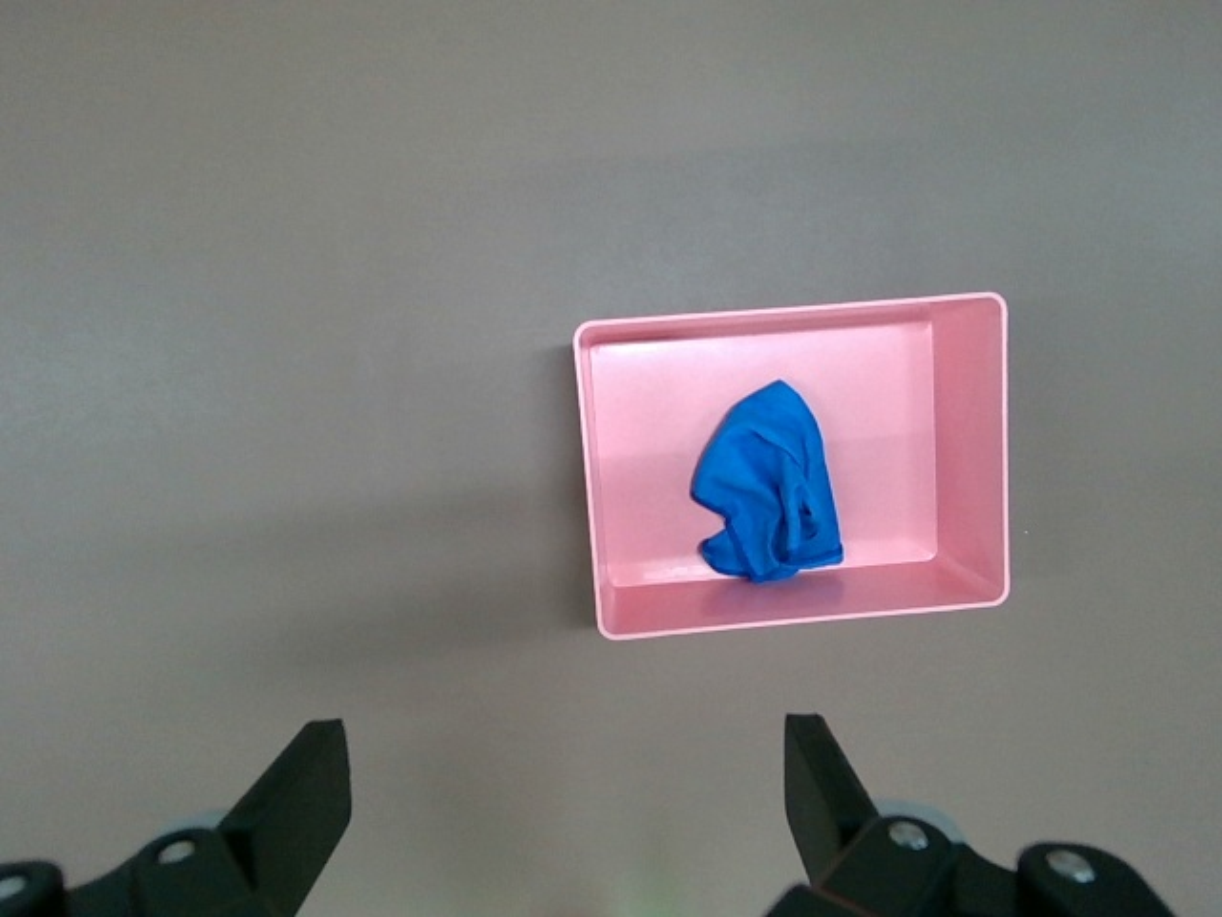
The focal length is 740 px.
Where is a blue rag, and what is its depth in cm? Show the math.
Position in the image: (760, 472)
Opposite edges: (742, 399), (777, 579)
Size in pixels = √((777 - 742)² + (579 - 399)²) = 183 px
Physical size ≈ 15.7 cm
Distance from the camera = focal length · physical size / size in pixels = 740 · 15.7 / 183 = 63.5 cm
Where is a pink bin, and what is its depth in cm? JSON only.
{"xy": [902, 377], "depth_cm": 64.5}
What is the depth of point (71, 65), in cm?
59.2
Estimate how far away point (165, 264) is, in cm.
61.5
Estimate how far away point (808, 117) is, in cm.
61.3
